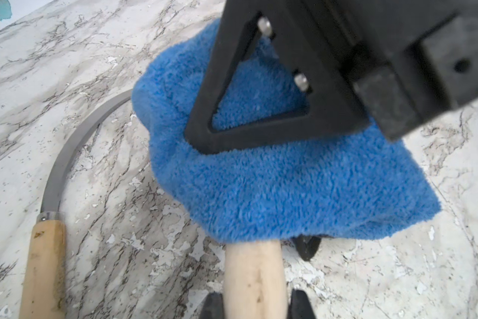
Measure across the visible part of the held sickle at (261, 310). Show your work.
True size ≈ 2.0 cm
Edge pixels: (224, 315), (288, 308)
Apparent size = √((288 − 224)² + (315 − 308)²) = 64 px
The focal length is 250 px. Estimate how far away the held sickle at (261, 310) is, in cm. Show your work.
Distance from the camera = focal length × true size / apparent size = 250 × 2.0 / 64 = 7.8 cm
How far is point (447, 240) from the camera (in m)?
0.18
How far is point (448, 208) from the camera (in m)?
0.20
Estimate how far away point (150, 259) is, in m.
0.19
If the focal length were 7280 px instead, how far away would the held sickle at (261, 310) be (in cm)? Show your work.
Distance from the camera = focal length × true size / apparent size = 7280 × 2.0 / 64 = 227.5 cm
